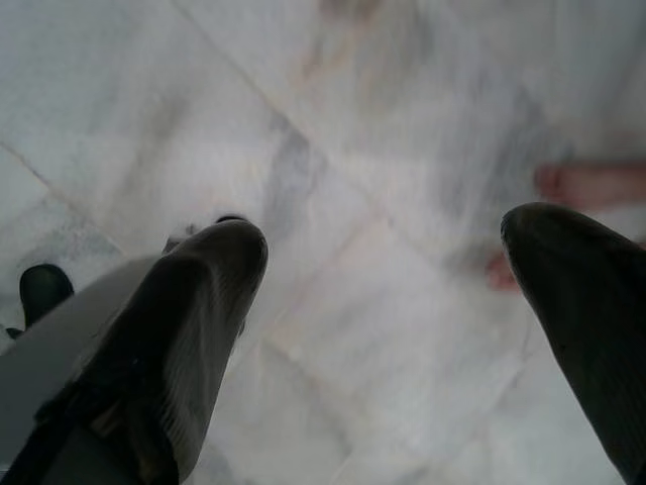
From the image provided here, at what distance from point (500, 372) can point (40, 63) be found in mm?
850

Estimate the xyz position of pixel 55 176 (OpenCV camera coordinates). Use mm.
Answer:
(-383, -82, 580)

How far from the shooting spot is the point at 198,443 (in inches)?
2.80

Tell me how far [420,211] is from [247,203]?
26.9 centimetres

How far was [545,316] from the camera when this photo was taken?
0.09 m

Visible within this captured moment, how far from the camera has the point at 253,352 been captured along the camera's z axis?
64.4 centimetres

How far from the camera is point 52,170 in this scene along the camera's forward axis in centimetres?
57.9

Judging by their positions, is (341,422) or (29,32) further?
(341,422)

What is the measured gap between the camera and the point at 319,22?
0.60m

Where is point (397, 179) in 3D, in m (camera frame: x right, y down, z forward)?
(0.111, -0.087, 0.644)

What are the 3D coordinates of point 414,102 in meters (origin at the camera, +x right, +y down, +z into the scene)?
(0.136, -0.203, 0.634)

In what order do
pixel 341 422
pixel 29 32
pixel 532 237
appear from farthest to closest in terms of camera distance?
1. pixel 341 422
2. pixel 29 32
3. pixel 532 237

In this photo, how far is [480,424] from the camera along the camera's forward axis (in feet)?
2.36

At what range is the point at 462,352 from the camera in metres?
0.69

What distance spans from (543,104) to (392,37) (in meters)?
0.27

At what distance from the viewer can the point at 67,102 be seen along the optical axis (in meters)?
0.57

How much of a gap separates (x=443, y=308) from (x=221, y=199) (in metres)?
0.40

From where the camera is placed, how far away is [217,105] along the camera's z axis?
0.60 meters

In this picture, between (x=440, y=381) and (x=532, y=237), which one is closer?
(x=532, y=237)

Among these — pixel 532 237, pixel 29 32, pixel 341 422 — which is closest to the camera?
pixel 532 237

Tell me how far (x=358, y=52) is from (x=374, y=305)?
1.280ft

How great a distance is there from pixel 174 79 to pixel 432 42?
0.39 metres
